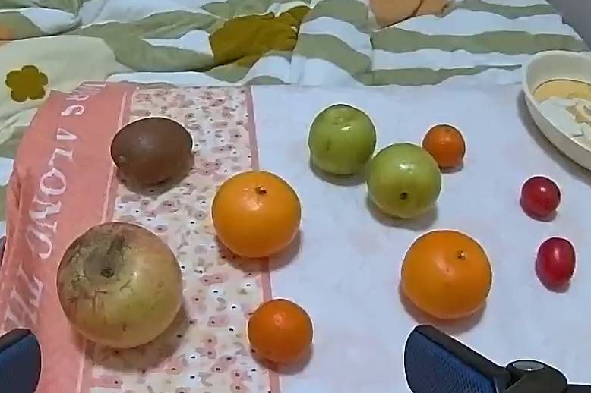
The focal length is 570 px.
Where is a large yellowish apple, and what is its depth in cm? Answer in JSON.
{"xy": [120, 277], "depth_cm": 29.5}
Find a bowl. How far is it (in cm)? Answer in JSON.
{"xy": [564, 136], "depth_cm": 41.8}
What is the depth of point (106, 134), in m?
0.47
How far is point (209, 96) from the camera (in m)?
0.51
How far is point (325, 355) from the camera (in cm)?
32.3
